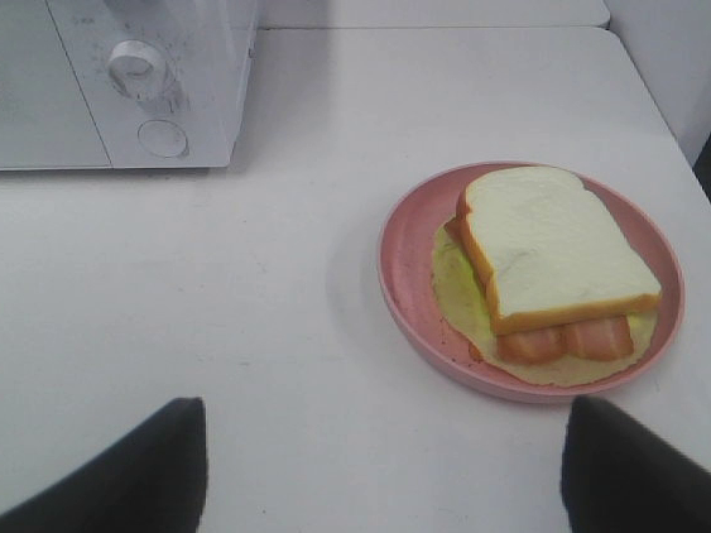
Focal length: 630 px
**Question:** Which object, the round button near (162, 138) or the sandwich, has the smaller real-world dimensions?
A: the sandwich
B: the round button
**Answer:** B

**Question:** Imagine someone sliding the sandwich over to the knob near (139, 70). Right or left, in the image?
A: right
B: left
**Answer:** B

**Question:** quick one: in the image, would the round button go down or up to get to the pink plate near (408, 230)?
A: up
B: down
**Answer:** B

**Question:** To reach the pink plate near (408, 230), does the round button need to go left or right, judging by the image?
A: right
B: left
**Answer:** A

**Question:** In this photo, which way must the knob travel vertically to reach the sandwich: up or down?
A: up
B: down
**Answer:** B

